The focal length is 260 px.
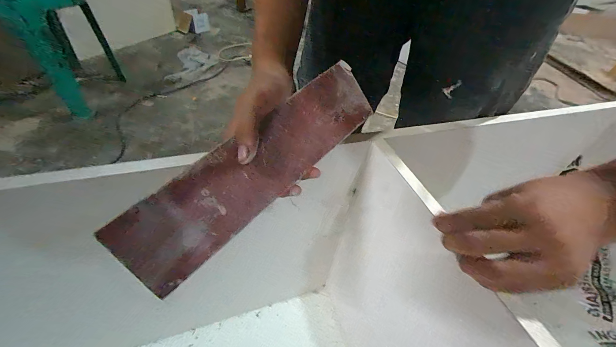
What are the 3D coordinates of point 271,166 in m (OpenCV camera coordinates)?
(-0.037, -0.007, 0.269)

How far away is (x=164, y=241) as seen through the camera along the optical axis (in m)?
0.221

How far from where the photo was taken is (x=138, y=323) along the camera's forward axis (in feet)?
1.744

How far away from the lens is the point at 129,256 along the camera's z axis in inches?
8.23

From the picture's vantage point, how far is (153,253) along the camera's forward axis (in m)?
0.217

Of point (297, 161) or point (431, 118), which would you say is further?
point (431, 118)

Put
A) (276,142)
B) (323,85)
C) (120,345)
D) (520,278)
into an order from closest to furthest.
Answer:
(520,278), (276,142), (323,85), (120,345)

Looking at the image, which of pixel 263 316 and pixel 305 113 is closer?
pixel 305 113

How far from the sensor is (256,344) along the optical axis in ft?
1.907

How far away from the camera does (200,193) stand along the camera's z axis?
23.4 centimetres

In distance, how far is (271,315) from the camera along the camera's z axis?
0.621m

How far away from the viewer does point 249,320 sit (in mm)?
611

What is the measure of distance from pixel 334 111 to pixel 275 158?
95 millimetres

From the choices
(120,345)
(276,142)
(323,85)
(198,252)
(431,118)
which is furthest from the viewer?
(120,345)

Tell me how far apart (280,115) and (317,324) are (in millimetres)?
539

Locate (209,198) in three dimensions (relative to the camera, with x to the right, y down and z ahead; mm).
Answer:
(-89, 23, 238)

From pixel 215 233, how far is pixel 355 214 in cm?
26.8

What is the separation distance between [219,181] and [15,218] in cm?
26.0

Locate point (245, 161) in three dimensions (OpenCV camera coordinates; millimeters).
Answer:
(-56, -11, 235)

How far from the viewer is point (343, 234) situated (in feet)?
1.571

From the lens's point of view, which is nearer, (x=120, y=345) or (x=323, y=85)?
(x=323, y=85)

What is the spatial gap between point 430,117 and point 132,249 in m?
0.438

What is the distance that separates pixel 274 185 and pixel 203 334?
1.645 ft
